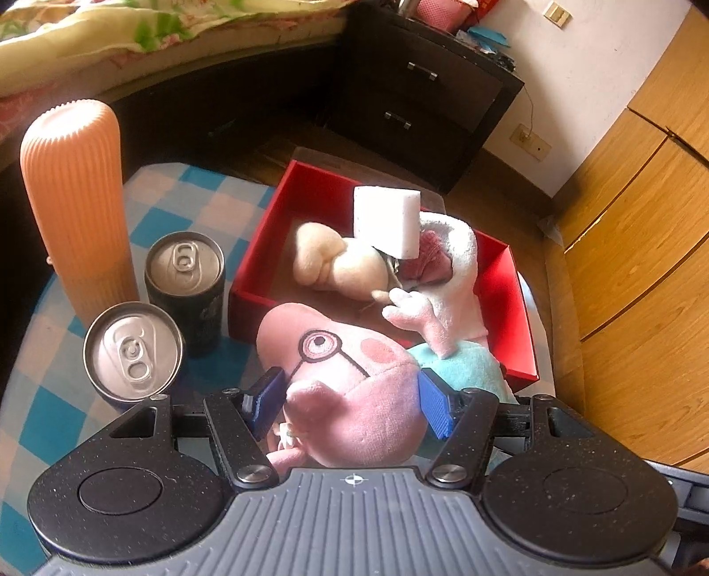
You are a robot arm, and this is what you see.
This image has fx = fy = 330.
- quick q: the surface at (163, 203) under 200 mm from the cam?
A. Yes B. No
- B
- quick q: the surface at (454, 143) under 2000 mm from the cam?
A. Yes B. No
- A
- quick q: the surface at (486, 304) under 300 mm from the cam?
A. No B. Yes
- A
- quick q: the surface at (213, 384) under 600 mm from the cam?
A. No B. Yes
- B
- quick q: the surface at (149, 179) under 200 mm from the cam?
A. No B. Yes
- A
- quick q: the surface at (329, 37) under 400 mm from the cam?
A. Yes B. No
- B
